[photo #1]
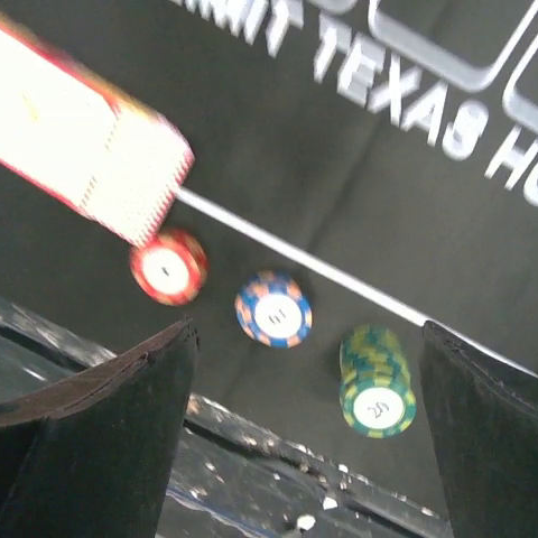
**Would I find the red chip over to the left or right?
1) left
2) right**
1

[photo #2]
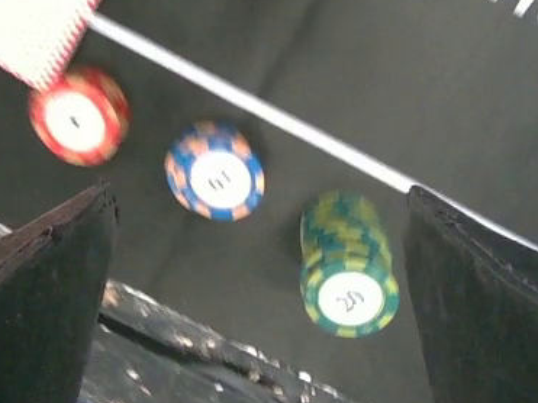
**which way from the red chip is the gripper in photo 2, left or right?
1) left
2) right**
2

